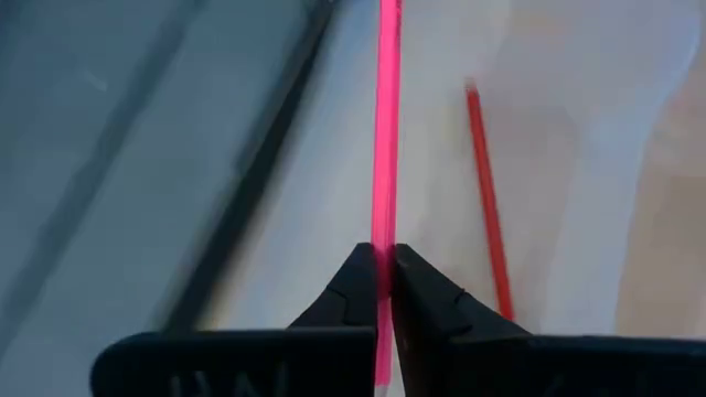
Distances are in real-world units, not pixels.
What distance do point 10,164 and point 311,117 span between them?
32.6cm

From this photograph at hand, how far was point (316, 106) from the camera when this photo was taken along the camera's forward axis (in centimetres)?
25.1

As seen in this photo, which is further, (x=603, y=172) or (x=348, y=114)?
(x=348, y=114)

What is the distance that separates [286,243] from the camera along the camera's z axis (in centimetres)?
23.0

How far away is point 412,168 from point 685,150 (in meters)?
0.149

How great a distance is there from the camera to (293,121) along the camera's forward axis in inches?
9.93

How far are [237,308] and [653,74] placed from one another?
288 millimetres

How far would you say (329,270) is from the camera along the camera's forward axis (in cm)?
22.0

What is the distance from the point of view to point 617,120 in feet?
0.672

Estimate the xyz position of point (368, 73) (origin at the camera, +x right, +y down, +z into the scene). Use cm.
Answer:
(0.9, -8.9, 24.8)

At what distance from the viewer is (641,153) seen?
0.198 metres

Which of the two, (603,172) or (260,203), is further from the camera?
(260,203)

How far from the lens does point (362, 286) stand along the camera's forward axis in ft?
0.248

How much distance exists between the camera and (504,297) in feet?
0.637

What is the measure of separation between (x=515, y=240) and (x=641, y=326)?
0.072 m

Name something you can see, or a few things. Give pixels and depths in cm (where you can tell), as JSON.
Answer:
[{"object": "red stick", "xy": [487, 199], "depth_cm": 20.9}, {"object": "pink stick", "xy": [384, 131]}]

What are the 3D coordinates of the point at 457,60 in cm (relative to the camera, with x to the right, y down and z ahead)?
(6.7, -9.4, 23.6)

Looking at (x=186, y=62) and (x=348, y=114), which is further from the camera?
(x=186, y=62)
